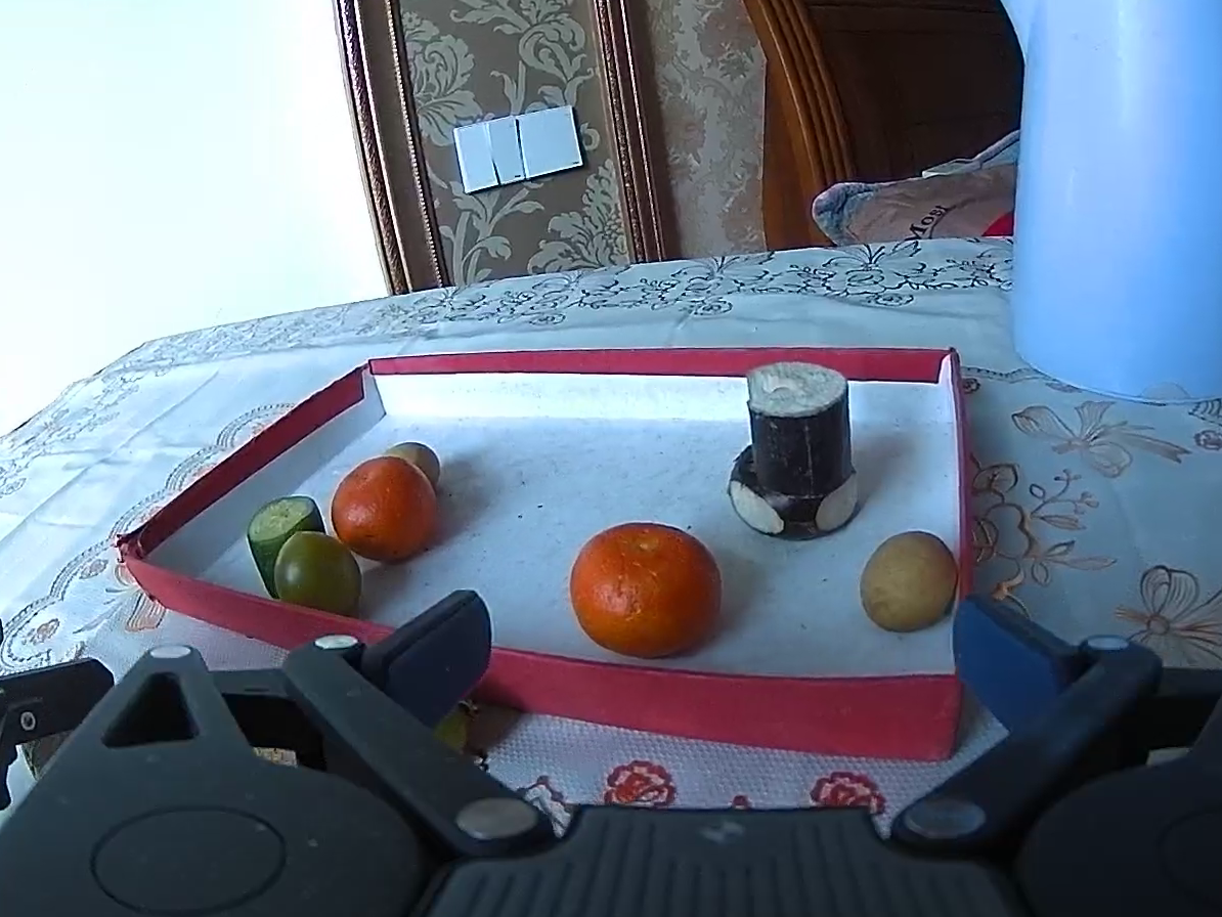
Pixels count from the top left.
> What's the camera's distance to the small yellowish fruit?
a) 0.21 meters
b) 0.30 meters
a)
> What's the small yellowish fruit's width? No need to be exact.
0.03 meters
> Judging from the image, how far is the blue kettle at (1154,176) from the small yellowish fruit at (909,580)?
a) 0.23 meters
b) 0.45 meters
a)
